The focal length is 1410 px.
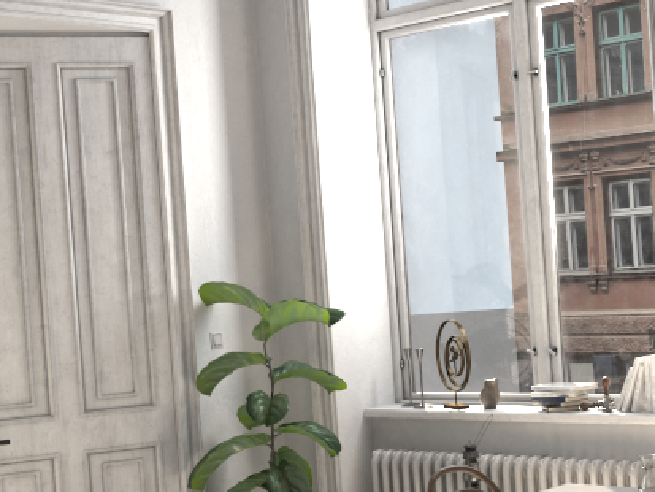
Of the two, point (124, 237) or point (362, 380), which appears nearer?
point (124, 237)

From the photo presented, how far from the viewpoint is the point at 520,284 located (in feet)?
22.2

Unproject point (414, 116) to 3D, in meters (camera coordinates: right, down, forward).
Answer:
(0.44, -0.65, 7.13)

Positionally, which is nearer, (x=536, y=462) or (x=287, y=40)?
(x=536, y=462)

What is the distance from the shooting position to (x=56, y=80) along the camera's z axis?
6392 millimetres

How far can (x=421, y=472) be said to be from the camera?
264 inches

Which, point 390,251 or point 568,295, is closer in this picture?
point 568,295

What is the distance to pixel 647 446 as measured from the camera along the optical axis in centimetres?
608

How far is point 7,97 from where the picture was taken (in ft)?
20.7

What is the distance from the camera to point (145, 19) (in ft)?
21.5

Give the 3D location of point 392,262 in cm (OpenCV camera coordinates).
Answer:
(33, 9, 721)

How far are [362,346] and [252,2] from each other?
182cm

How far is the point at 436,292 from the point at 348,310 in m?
0.46

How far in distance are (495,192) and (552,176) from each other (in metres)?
0.32

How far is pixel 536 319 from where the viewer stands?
21.8ft

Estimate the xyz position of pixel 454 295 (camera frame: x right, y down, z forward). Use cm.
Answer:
(63, 25, 701)

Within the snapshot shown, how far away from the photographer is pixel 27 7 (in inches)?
238

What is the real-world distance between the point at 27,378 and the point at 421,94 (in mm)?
2413

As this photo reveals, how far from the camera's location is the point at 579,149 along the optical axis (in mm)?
6526

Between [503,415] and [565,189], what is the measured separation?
42.5 inches

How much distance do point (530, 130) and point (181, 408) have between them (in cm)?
209
